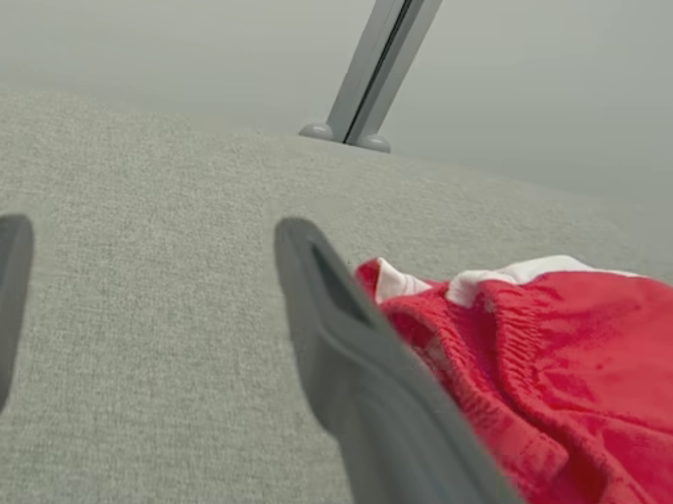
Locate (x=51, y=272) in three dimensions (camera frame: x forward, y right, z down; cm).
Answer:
(24.4, -11.2, 0.9)

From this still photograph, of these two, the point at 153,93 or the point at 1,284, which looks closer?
the point at 1,284

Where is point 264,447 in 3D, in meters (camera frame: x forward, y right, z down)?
(0.222, -0.024, 0.065)

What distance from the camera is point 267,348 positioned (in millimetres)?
256

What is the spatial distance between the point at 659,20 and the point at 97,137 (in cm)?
65.5

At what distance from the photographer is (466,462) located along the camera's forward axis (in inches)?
2.83

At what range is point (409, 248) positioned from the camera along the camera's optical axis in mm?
352

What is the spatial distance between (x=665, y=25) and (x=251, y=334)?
0.70 meters

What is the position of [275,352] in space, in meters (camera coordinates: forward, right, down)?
(0.257, -0.024, 0.039)

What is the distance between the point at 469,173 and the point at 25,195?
312 mm

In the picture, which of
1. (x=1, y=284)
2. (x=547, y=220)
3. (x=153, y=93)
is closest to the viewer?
(x=1, y=284)

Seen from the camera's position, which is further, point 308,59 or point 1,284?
point 308,59

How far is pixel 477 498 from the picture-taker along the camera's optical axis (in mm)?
69

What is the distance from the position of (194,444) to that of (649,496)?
132 mm

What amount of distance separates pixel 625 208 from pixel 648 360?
0.27 m

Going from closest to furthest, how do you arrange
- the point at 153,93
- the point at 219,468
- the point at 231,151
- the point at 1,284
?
the point at 1,284 → the point at 219,468 → the point at 231,151 → the point at 153,93

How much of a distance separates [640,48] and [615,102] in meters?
0.07

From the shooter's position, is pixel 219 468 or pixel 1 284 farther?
pixel 219 468

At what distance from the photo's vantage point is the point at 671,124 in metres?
0.85

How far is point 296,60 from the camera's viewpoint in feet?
2.31

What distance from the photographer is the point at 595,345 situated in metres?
0.27

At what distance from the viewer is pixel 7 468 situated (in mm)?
180

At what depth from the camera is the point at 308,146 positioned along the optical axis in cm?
42.9
